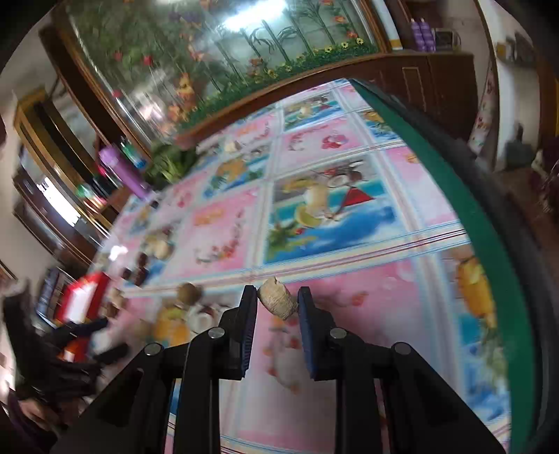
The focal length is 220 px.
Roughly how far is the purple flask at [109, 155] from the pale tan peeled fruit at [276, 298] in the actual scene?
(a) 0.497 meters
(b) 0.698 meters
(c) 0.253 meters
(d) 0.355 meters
b
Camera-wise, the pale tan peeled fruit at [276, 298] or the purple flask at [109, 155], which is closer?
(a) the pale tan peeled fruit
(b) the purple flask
a
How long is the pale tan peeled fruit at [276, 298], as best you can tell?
0.024 meters
